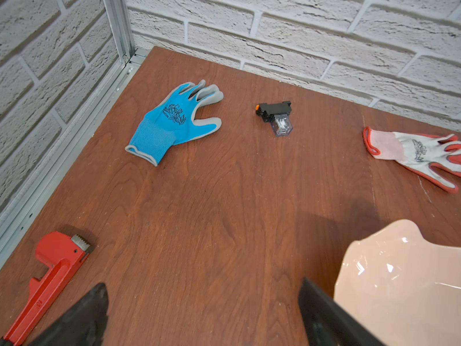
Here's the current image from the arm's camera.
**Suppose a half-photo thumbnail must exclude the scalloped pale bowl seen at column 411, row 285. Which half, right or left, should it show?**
Left.

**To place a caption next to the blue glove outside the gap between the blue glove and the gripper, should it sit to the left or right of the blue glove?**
Left.

